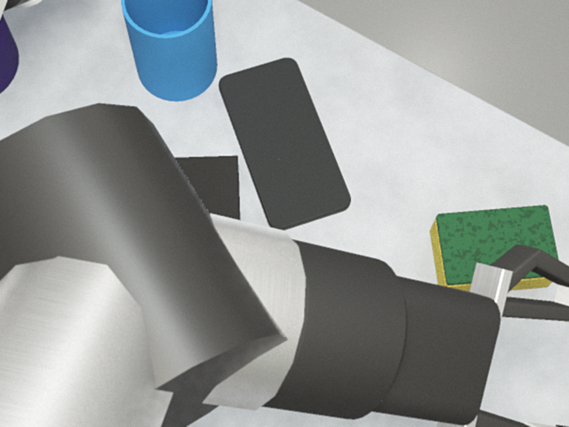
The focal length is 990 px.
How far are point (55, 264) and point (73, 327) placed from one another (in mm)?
35

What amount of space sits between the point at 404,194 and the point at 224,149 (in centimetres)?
16.9

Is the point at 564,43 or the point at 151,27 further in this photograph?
the point at 564,43

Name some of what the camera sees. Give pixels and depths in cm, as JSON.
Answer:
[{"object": "sponge", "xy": [488, 242], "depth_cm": 83.2}, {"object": "phone", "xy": [284, 144], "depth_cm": 89.5}]

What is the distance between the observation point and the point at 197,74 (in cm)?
88.4

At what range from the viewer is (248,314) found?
369mm

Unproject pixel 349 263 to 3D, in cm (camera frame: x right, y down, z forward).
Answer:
(2.8, 2.2, 42.9)

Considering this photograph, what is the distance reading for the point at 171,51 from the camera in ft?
2.725

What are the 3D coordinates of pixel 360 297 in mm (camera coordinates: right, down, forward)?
(32, 35, 417)

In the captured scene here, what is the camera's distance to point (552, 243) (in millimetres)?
833

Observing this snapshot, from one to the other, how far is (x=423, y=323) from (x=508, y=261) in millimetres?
67

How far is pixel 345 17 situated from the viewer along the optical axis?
169.3cm

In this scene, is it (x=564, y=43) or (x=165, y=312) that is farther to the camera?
(x=564, y=43)

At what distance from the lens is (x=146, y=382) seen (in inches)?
13.19

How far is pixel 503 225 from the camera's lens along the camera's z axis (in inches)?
33.00

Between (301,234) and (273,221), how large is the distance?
2.8 centimetres

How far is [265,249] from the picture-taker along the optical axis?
40.5 centimetres
